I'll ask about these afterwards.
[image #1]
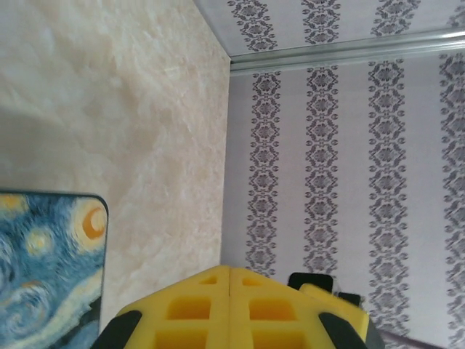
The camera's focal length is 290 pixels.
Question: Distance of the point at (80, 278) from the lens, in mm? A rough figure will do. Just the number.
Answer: 168

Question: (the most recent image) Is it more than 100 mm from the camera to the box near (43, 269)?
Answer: Yes

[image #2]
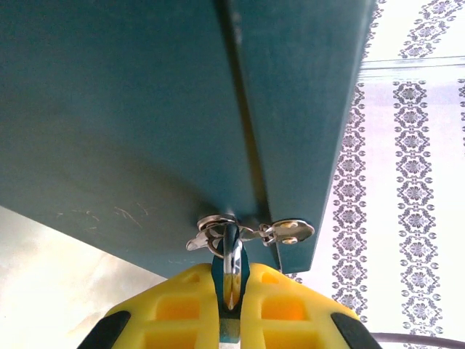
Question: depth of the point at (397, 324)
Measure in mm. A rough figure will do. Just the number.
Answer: 569

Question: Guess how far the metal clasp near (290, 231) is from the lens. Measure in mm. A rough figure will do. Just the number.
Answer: 91

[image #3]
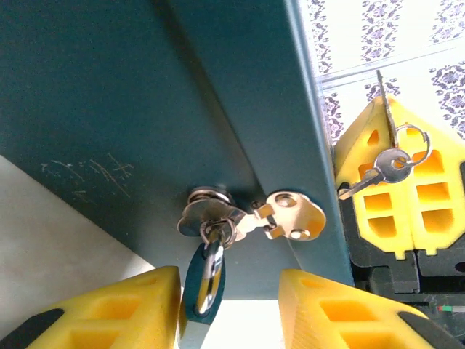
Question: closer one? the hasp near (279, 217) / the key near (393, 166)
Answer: hasp

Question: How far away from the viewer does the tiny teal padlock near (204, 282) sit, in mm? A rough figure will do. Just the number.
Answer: 75

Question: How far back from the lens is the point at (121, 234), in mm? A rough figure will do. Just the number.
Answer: 96

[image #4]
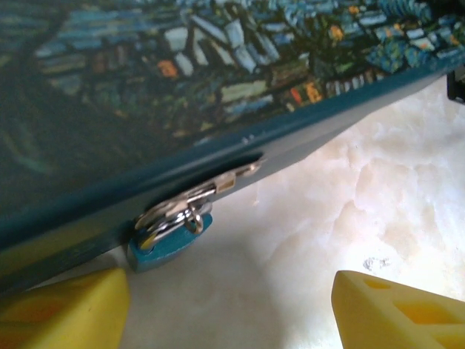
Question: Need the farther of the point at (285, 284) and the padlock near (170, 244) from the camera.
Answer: point at (285, 284)

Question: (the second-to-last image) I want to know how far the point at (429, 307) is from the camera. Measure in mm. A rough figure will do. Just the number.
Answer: 124

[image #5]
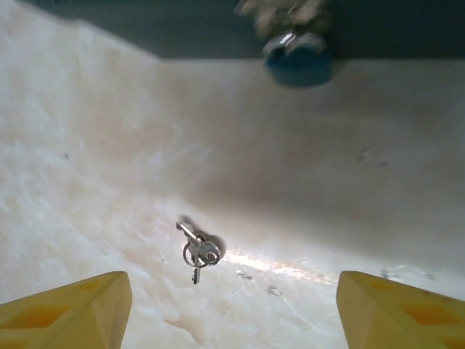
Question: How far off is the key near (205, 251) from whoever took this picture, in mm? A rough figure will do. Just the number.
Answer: 154

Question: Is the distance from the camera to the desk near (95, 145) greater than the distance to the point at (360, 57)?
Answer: Yes

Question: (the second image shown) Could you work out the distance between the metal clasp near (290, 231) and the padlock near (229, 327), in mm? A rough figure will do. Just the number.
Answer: 34

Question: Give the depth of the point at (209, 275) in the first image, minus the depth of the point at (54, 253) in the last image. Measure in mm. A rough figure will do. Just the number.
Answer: -113

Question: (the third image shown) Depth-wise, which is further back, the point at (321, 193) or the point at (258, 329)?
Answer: point at (258, 329)

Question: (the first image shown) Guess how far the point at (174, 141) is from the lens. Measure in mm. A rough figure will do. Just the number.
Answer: 424

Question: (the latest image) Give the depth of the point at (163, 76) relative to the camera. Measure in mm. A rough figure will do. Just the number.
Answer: 154

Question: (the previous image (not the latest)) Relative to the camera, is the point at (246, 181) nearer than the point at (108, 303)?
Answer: No

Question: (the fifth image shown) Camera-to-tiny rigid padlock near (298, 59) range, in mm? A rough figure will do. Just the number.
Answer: 102

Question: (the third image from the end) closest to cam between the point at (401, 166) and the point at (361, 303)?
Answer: point at (361, 303)

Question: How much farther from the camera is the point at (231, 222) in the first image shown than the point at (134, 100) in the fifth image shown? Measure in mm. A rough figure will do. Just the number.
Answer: 535

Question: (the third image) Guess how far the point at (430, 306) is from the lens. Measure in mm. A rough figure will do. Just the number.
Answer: 123

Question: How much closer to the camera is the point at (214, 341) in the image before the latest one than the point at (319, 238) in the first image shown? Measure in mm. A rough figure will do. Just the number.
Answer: 534

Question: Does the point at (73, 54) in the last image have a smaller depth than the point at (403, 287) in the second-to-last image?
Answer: No

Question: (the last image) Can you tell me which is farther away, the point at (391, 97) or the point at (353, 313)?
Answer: point at (391, 97)

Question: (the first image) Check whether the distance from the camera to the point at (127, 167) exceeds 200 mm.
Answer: Yes

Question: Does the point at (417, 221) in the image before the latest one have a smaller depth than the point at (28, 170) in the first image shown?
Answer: Yes

